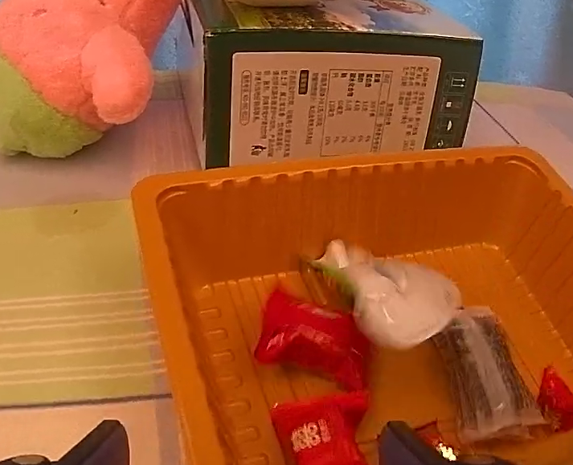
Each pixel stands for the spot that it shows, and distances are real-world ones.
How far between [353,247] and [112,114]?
19.3 cm

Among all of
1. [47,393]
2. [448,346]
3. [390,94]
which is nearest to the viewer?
[47,393]

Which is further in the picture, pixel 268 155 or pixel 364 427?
pixel 268 155

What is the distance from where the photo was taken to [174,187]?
323mm

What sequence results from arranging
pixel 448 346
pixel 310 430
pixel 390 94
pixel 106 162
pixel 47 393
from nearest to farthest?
pixel 310 430, pixel 47 393, pixel 448 346, pixel 390 94, pixel 106 162

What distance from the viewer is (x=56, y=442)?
0.268 meters

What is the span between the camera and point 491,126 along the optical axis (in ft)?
1.945

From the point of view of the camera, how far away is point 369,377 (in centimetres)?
31.2

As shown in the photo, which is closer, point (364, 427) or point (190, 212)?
point (364, 427)

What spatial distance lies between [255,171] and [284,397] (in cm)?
12.6

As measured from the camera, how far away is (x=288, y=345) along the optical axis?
12.18 inches

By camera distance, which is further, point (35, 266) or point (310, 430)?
point (35, 266)

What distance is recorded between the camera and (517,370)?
30.5cm

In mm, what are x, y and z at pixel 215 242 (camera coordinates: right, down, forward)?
(-41, 6, 345)

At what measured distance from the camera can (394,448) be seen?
0.122 metres

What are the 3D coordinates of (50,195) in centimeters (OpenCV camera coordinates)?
(-17.5, -3.0, 42.4)

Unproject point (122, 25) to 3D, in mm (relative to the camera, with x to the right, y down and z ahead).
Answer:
(-129, -169, 451)

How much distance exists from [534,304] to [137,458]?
0.266 metres

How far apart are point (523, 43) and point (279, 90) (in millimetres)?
491

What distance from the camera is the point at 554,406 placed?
0.285 metres

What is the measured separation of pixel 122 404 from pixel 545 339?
0.842 ft

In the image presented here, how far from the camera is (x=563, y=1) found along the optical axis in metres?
0.664

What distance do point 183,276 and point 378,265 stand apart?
10.9 cm
